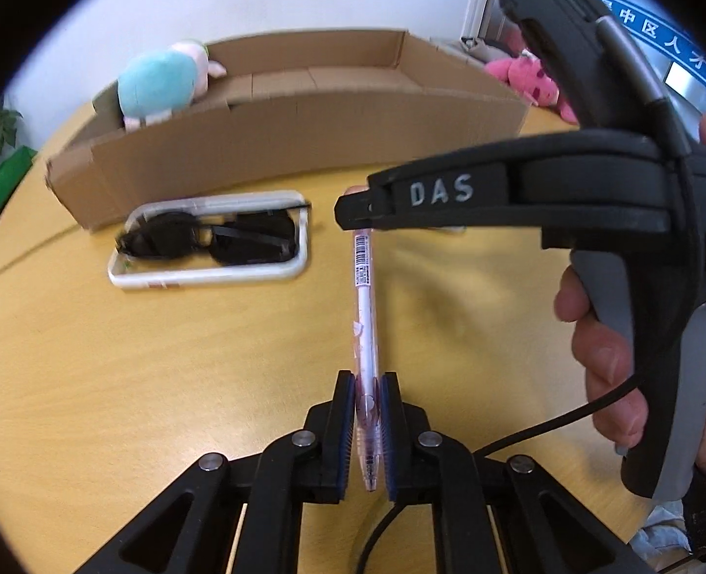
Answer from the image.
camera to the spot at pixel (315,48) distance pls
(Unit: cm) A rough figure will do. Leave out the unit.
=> 38
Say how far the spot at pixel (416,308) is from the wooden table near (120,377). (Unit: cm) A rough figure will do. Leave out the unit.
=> 19
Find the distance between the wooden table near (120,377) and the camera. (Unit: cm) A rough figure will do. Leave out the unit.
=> 14
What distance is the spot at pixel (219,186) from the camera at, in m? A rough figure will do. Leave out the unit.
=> 0.22
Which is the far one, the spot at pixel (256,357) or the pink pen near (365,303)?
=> spot at pixel (256,357)
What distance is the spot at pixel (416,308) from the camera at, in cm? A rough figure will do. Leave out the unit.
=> 17
